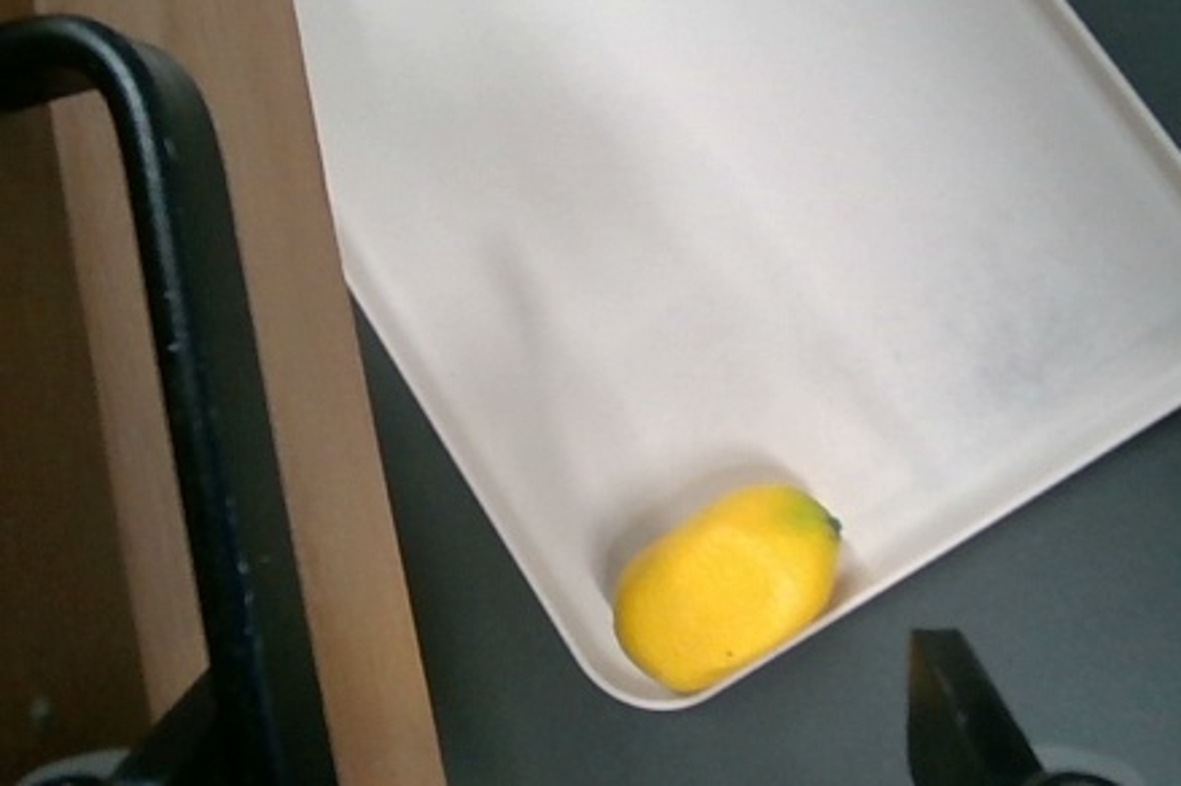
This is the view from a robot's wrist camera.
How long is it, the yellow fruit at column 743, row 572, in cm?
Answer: approximately 8.2 cm
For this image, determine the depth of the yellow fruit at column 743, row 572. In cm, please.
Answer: approximately 33.3 cm
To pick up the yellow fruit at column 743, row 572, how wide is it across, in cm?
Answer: approximately 4.9 cm
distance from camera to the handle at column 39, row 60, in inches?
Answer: approximately 5.2 in
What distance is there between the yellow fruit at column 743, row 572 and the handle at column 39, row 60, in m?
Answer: approximately 0.257 m
